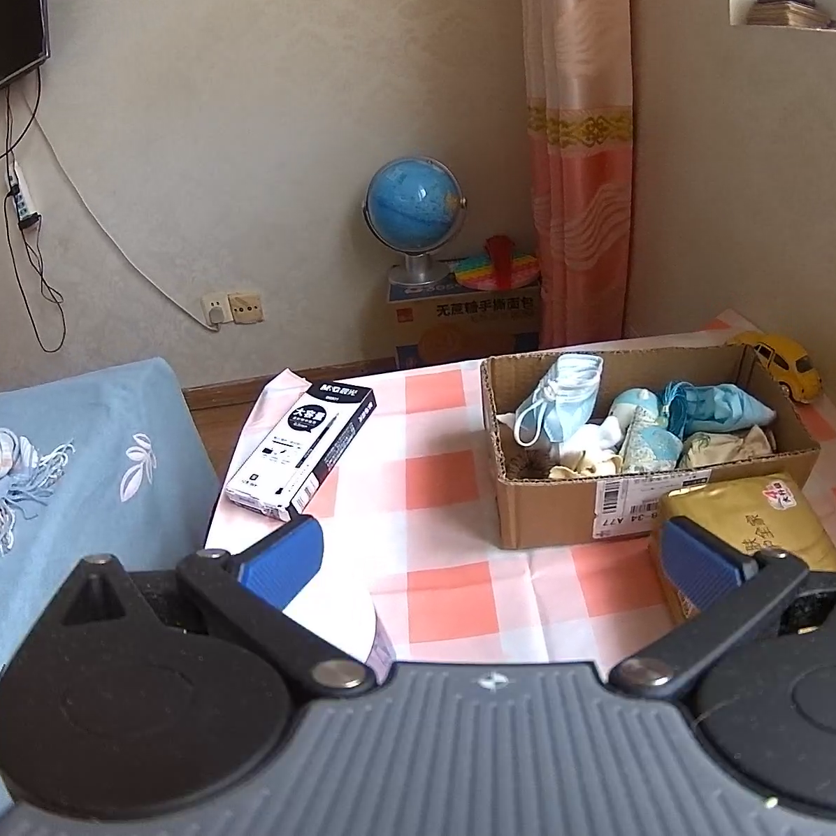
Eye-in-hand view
Q1. Using the wrist camera's axes, express the position of the blue globe at pixel (414, 206) relative to the cardboard box at pixel (539, 512) as left/right, up/down and forward/back distances.
a. 18.7 centimetres right, 46.2 centimetres down, 69.8 centimetres forward
b. 18.7 centimetres left, 46.2 centimetres up, 69.8 centimetres forward
c. 18.7 centimetres right, 46.2 centimetres up, 69.8 centimetres forward
d. 18.7 centimetres left, 46.2 centimetres down, 69.8 centimetres forward
A1. b

Q2. Hey, can you tell me if the blue globe is wider than 17 centimetres?
a. No
b. Yes
A2. b

